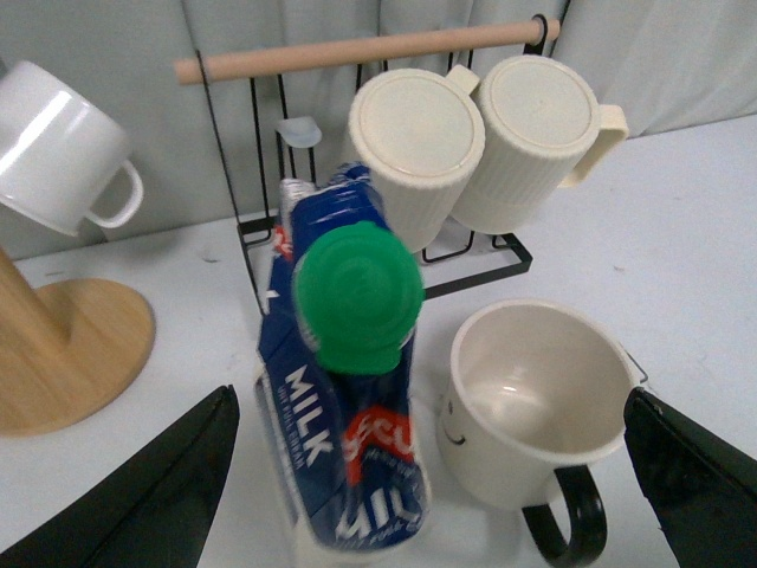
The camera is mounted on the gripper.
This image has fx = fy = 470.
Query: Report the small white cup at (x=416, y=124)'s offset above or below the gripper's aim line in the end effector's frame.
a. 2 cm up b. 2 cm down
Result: a
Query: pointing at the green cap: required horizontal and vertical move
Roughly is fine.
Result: 1 cm left, 2 cm up
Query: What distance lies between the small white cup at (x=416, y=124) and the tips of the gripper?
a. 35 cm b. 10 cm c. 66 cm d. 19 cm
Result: d
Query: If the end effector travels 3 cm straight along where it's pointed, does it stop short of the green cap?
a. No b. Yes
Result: a
